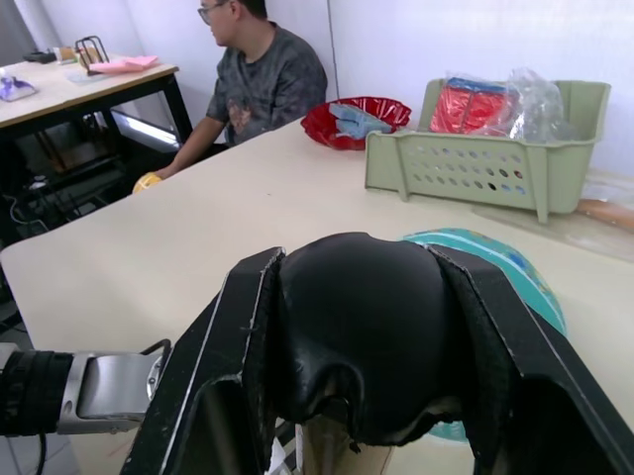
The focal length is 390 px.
**How far is the black handle @ (361, 327) from me, looking through this camera (centimeters)?**
6.5 cm

**Roughly how far is pixel (327, 37) from the black handle @ (361, 327) in the actual scene (centimeters)?**
112.6 cm

**camera to pixel (503, 117) distance pls
I need it in centimeters.**
56.5 cm

**Which lies at a shorter distance from the camera: pixel (327, 37) or pixel (184, 152)?**
pixel (327, 37)

**How far is pixel (423, 357) from where the picture was taken (centimeters)?**
6.4 cm

**Figure out whether pixel (199, 324) or pixel (520, 195) is nearer the camera.**
pixel (199, 324)

**From the camera, how far is pixel (228, 57) (centimeters)?**
137.3 cm

